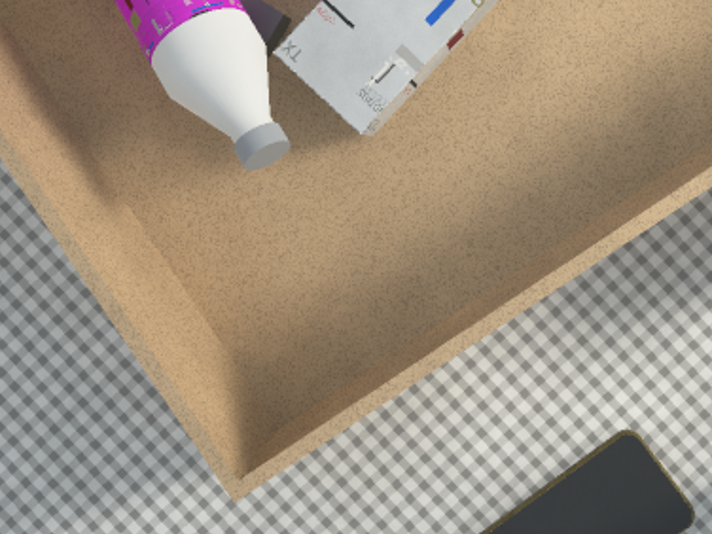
1. Find how much deeper the surface at (42, 366) is than the surface at (389, 97) in this image. Measure in millimetres.
116 millimetres
2. From the camera, how far is the surface at (402, 195), in millimetres?
735 millimetres
3. Say the depth of the surface at (432, 472). Measure in millimetres.
753 millimetres
4. The surface at (372, 25): more than 1000 millimetres from the lens or not? Answer yes or no.
no
5. Is the surface at (673, 506) less than 520 millimetres away from where the picture was taken? Answer yes or no.
no
6. how far between the surface at (432, 472) and the surface at (389, 97)
Measure in millimetres.
255 millimetres
